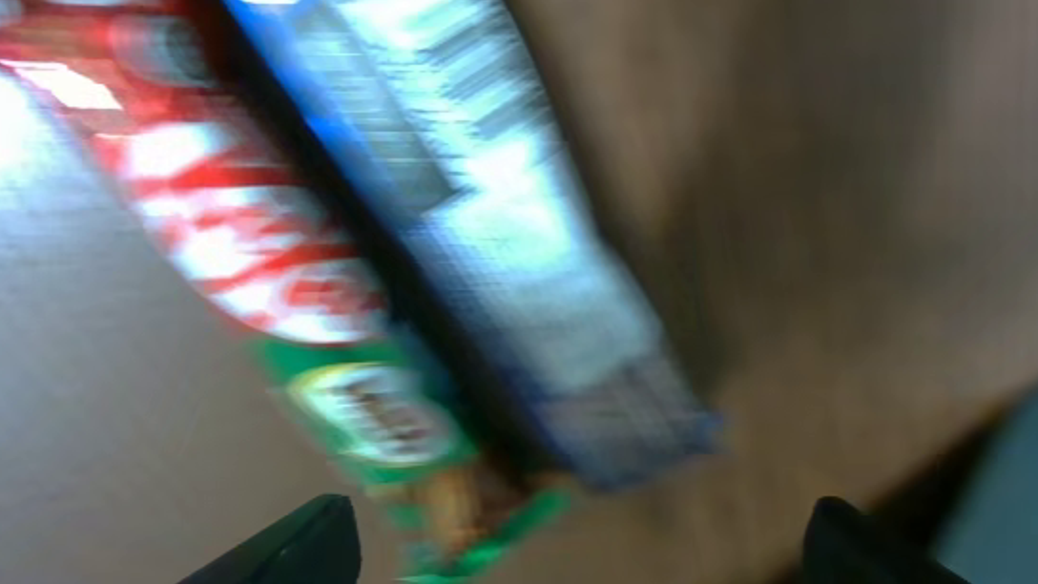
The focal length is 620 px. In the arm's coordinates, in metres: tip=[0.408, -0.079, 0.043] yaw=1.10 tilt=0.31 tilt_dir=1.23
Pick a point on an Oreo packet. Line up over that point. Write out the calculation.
Oreo packet: at (390, 54)
Spot straight below the gripper: (521, 416)
Gap right in the picture ≈ -0.019 m
Gap up in the picture ≈ 0.066 m
Picture right, in the arm's axes = (cos(yaw), sin(yaw)) = (cos(1.10), sin(1.10)) = (0.454, 0.891)
Picture up, in the arm's axes = (-sin(yaw), cos(yaw)) = (-0.891, 0.454)
Move = gap right · picture right + gap up · picture up = -0.019 · (0.454, 0.891) + 0.066 · (-0.891, 0.454) = (-0.067, 0.013) m
Goal = tip + move = (0.408, -0.079) + (-0.067, 0.013) = (0.341, -0.066) m
Distance to move = √((-0.067)² + 0.013²) = 0.068 m
Lined up before the move (within 0.02 m)? 0.068 ≥ 0.02, so no
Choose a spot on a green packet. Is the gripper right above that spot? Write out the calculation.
Green packet: at (376, 415)
Spot straight below the gripper: (521, 416)
Gap right in the picture ≈ -0.027 m
Gap up in the picture ≈ 0.007 m
Picture right, in the arm's axes = (cos(yaw), sin(yaw)) = (cos(1.10), sin(1.10)) = (0.454, 0.891)
Picture up, in the arm's axes = (-sin(yaw), cos(yaw)) = (-0.891, 0.454)
Move = gap right · picture right + gap up · picture up = -0.027 · (0.454, 0.891) + 0.007 · (-0.891, 0.454) = (-0.018, -0.021) m
Goal = tip + move = (0.408, -0.079) + (-0.018, -0.021) = (0.390, -0.100) m
Distance to move = √((-0.018)² + (-0.021)²) = 0.028 m
Lined up (within 0.02 m)? 0.028 ≥ 0.02, so no
